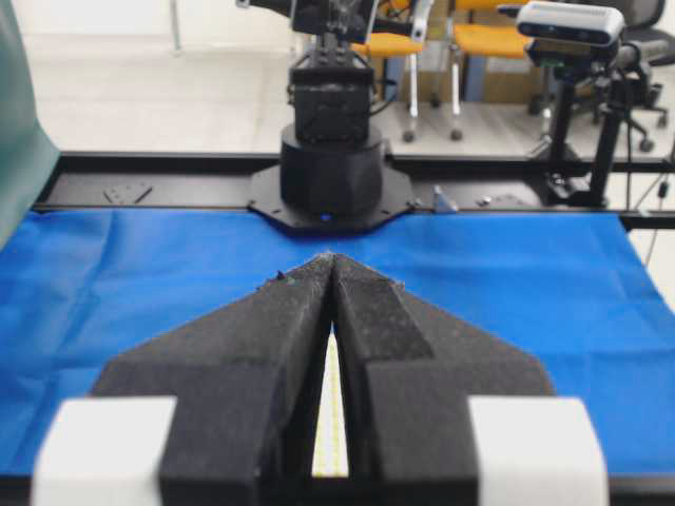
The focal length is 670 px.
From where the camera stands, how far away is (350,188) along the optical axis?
0.677 metres

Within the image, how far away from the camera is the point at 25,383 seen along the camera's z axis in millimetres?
90

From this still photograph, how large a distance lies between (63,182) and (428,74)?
2701mm

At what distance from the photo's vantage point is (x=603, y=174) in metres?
0.739

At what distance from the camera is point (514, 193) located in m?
0.777

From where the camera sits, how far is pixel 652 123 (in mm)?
2886

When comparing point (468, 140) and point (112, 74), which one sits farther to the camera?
point (112, 74)

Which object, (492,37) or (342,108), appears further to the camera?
(492,37)

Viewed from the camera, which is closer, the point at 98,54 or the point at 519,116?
the point at 519,116

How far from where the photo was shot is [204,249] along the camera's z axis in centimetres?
66.4

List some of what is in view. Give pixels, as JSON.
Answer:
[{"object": "towel", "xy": [329, 423]}, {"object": "plain blue cloth", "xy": [527, 296]}]

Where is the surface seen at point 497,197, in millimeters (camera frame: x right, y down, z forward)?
(196, -58, 765)

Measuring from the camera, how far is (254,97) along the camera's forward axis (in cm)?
347.2

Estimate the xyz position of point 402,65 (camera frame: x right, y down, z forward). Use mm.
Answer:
(358, -853, 3127)

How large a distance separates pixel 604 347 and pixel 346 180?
0.577m

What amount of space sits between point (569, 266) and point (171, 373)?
0.623 metres

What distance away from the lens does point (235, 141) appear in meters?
2.964

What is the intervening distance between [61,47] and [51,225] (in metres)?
4.004
